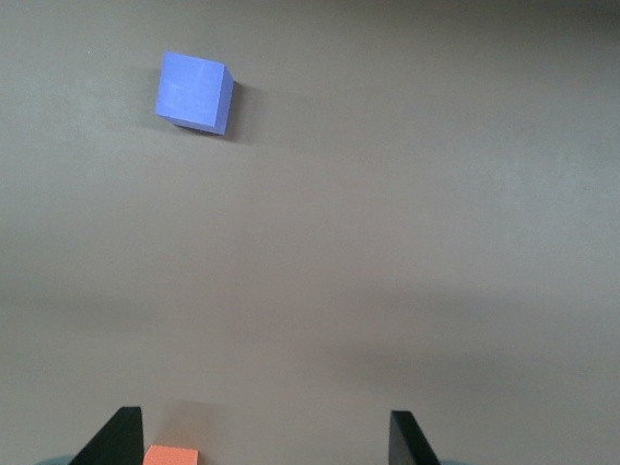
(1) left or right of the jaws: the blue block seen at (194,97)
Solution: Left.
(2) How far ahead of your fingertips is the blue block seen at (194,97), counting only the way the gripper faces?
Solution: About 26.7 cm.
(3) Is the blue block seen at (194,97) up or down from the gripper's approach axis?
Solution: Up.
